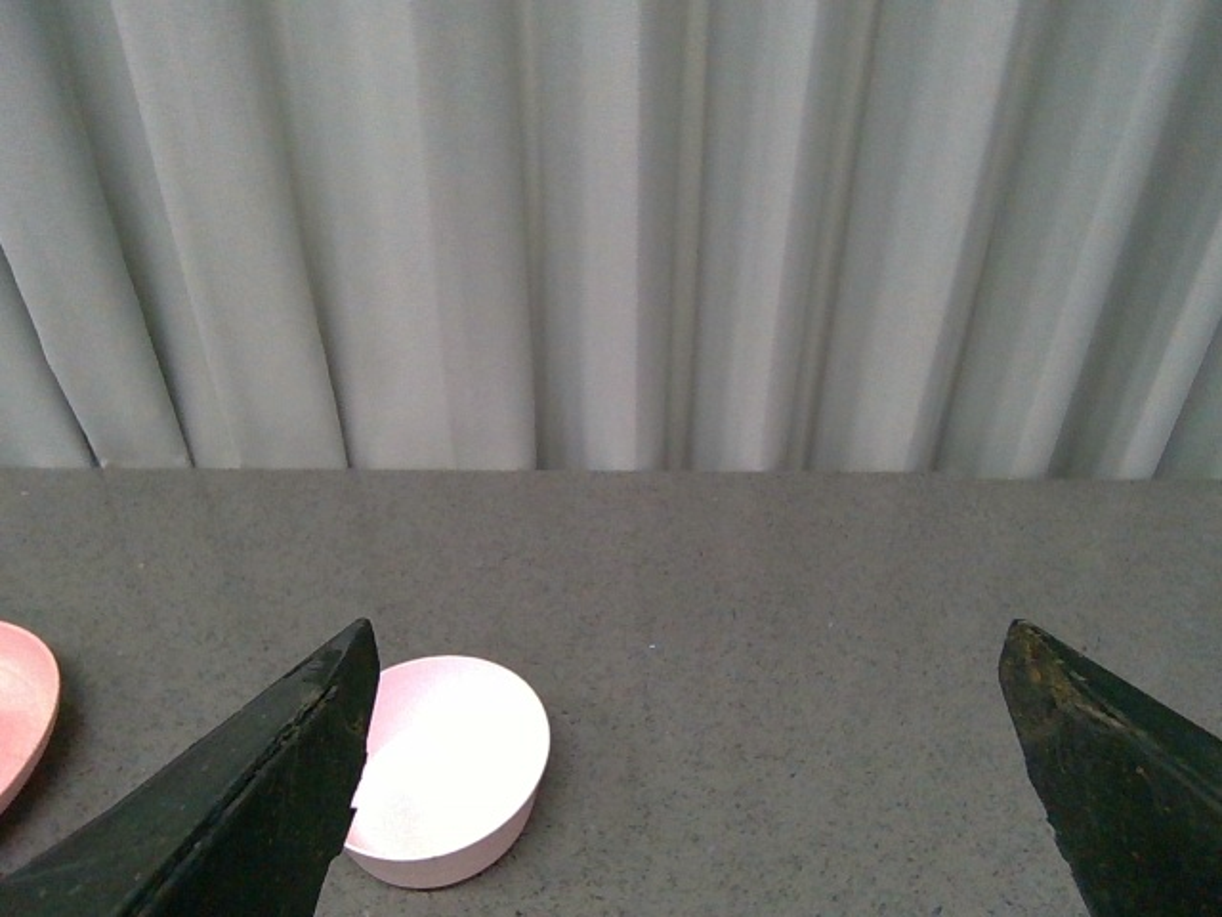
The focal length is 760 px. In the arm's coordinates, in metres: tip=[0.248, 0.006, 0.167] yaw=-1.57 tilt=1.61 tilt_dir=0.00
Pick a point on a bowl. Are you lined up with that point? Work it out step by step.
Bowl: pixel (449, 768)
Going straight down, the gripper lands: below the image
Gap right in the image ≈ -0.105 m
Gap up in the image ≈ 0.222 m
Image right, in the arm's axes = (cos(yaw), sin(yaw)) = (cos(-1.57), sin(-1.57)) = (0.001, -1.000)
Image up, in the arm's axes = (-sin(yaw), cos(yaw)) = (1.000, 0.001)
Move = gap right × image right + gap up × image up = -0.105 × (0.001, -1.000) + 0.222 × (1.000, 0.001) = (0.222, 0.105) m
Target = tip + move = (0.248, 0.006) + (0.222, 0.105) = (0.470, 0.111) m
Distance to move = √(0.222² + 0.105²) = 0.246 m
Lined up (within 0.02 m)? 0.246 ≥ 0.02, so no
